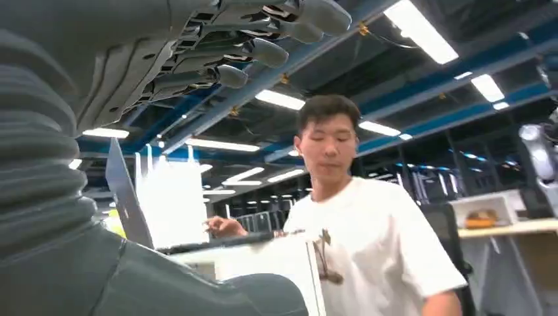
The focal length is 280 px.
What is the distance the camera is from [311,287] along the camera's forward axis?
469mm

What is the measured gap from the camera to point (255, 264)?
16.61 inches

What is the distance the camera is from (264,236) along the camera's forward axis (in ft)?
1.443

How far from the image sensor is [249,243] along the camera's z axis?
1.390 ft
